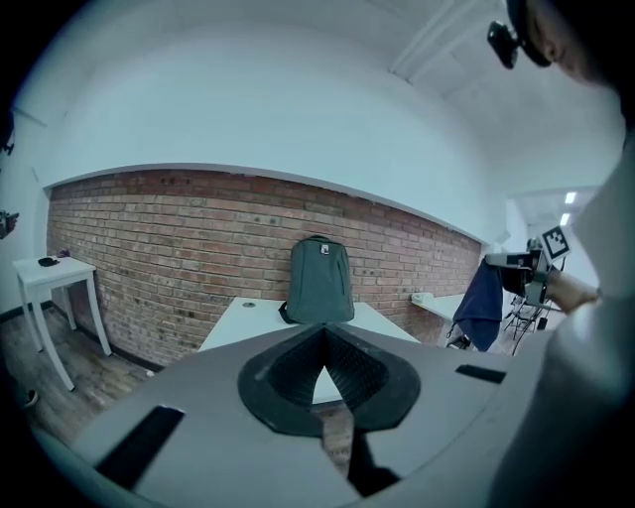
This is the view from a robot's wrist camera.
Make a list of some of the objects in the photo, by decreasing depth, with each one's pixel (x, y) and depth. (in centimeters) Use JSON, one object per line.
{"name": "white side table", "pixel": [445, 308], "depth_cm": 87.4}
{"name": "dark green backpack", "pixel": [320, 291], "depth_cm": 59.7}

